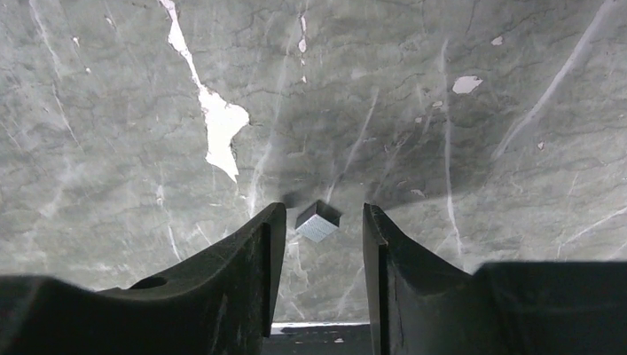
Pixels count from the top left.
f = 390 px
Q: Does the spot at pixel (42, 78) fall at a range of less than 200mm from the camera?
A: yes
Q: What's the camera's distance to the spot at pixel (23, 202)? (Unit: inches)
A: Close to 6.6in.
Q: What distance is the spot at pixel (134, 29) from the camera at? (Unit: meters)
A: Approximately 0.114m.
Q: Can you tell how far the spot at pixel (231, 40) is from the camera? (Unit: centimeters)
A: The spot at pixel (231, 40) sits about 11.4cm away.
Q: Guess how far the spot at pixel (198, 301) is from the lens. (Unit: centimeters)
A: Depth: 6.4cm.
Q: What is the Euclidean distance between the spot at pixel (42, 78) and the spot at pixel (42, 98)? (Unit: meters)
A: Approximately 0.008m.
